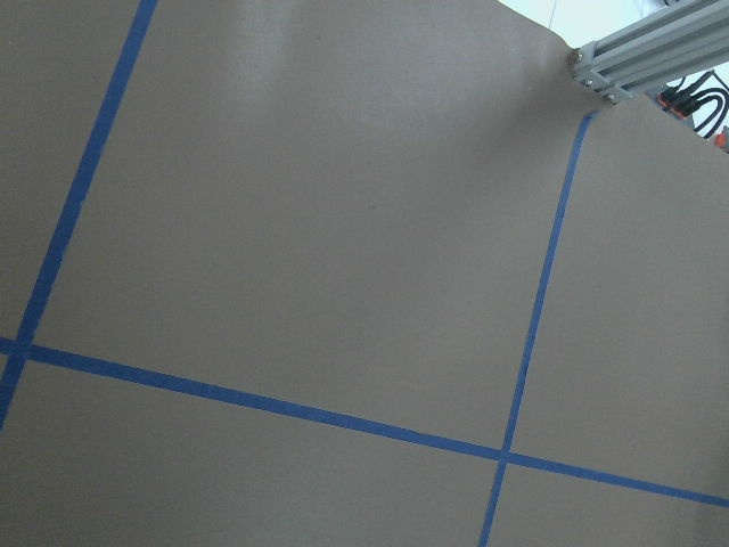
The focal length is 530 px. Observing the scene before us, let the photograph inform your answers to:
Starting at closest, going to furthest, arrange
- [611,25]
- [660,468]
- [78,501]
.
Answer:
[78,501]
[660,468]
[611,25]

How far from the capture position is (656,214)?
0.58 metres

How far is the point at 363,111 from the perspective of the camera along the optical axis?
17.06 inches

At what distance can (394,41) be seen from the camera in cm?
44.5

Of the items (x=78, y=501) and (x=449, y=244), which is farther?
(x=449, y=244)

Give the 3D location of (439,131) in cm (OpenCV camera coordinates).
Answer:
(6.5, -12.7, 46.3)

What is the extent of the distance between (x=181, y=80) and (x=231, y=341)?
0.19m

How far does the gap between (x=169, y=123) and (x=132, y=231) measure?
0.263ft

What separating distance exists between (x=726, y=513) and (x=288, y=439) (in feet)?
1.84

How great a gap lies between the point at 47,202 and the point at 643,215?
1.813 feet

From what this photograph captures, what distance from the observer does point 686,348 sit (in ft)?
1.96

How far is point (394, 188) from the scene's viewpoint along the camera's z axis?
44.4 centimetres

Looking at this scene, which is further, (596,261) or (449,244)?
(596,261)

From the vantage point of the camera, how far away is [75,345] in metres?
0.35

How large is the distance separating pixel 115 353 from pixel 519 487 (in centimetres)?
37.4

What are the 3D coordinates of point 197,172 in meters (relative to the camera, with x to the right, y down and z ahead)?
(-0.120, -0.074, 0.379)

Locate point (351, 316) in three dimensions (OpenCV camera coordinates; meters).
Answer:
(-0.011, 0.032, 0.428)

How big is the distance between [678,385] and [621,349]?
102 mm

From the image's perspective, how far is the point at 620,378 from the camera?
1.819 ft

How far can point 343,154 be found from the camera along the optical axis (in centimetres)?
42.6

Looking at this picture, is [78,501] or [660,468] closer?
[78,501]

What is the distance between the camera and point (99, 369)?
35.3 centimetres

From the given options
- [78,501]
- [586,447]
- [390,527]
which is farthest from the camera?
[586,447]
